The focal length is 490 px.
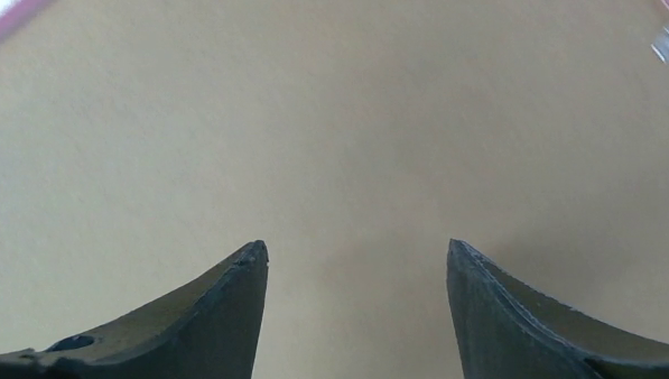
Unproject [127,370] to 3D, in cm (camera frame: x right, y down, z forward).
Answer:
(-2.6, 2.3, 6.2)

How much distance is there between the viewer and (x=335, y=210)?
0.717 feet

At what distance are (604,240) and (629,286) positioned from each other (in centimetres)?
2.5

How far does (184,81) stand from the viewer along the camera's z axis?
0.726 ft

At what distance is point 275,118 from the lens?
0.719 feet

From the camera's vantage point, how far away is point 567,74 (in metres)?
0.22

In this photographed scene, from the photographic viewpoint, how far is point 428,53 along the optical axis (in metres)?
0.22

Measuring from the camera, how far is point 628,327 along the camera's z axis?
22.1cm

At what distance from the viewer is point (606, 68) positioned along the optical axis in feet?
0.72

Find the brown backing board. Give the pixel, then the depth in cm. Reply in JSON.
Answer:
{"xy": [358, 92], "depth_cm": 21.8}

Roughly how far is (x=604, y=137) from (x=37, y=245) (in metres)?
0.27

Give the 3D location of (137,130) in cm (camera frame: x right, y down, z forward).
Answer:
(-8.8, -2.7, 22.3)

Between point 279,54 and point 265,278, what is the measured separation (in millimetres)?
114

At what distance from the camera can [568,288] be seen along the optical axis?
0.22 meters

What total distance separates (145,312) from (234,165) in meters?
0.13
